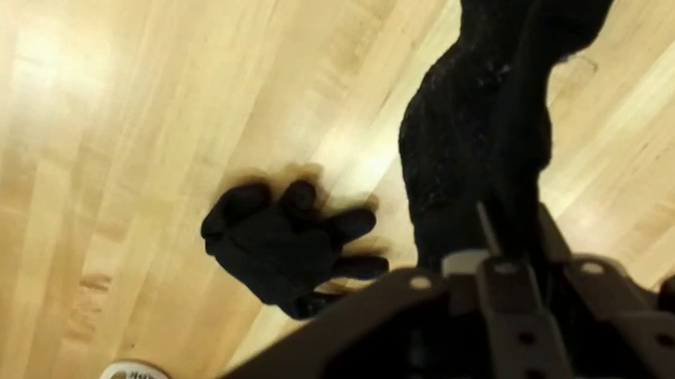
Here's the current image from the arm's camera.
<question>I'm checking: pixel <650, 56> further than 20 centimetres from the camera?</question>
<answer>Yep.</answer>
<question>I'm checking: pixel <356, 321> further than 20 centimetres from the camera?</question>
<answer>Nope.</answer>
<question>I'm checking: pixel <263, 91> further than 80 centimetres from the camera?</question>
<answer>Nope.</answer>
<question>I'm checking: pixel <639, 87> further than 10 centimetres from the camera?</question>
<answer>Yep.</answer>
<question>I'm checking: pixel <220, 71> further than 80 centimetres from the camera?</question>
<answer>Nope.</answer>
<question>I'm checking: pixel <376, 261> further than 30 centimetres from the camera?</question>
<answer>Yep.</answer>
